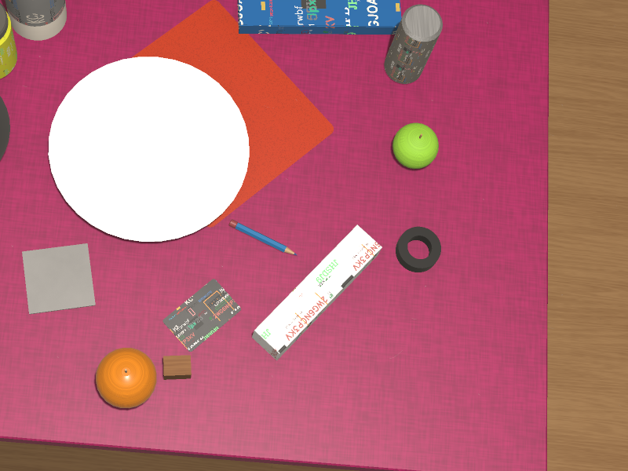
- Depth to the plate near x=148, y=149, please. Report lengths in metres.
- 1.67 m from the camera.
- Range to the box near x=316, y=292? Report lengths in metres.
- The depth is 1.61 m.
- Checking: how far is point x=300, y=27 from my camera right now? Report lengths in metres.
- I'd estimate 1.74 m.
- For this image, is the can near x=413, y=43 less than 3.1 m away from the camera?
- yes
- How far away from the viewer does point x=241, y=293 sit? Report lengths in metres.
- It's roughly 1.63 m from the lens.
